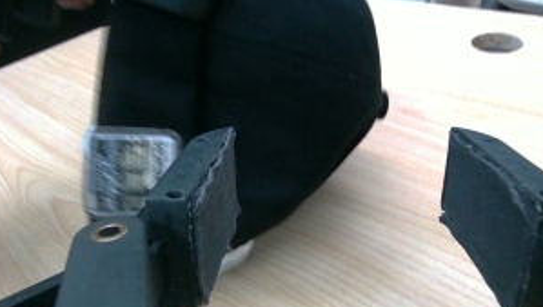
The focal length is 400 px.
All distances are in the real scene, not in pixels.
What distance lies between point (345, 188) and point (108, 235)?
0.699 ft

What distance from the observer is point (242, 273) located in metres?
0.232

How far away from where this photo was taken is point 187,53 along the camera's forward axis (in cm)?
15.2

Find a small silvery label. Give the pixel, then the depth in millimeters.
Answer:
[128,160], 156 millimeters

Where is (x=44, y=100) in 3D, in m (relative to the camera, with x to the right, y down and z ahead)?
(-0.254, -0.060, 0.464)

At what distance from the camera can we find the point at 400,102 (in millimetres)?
334

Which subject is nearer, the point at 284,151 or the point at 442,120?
the point at 284,151

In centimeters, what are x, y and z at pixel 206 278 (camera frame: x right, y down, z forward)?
(-1.2, 2.4, 7.9)

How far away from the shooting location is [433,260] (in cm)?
21.2

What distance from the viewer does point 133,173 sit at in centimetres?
15.6

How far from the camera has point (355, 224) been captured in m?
0.242

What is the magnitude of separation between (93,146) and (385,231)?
0.164 metres

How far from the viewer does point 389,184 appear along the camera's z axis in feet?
0.860

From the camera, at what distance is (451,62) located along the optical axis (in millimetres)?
372

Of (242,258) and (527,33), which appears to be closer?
(242,258)

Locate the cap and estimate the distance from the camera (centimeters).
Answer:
[286,66], 16.6 centimeters

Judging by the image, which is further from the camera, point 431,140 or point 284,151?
point 431,140

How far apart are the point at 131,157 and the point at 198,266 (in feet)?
0.299

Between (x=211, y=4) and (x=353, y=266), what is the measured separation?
155 mm
